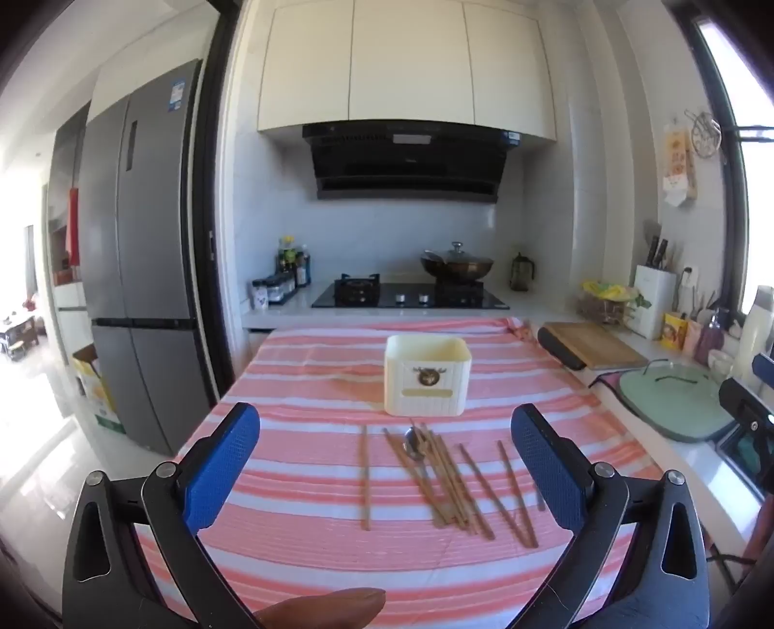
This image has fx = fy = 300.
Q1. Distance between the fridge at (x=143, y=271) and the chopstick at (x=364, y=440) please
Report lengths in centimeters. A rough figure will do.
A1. 106

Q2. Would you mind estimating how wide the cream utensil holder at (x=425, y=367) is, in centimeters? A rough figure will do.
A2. 15

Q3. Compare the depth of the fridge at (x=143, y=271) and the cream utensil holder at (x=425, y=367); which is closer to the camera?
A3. cream utensil holder

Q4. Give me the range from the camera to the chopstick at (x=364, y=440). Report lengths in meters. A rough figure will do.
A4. 0.49

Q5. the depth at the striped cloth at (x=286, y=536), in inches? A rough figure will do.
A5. 11

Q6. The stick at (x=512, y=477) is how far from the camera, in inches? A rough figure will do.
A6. 15

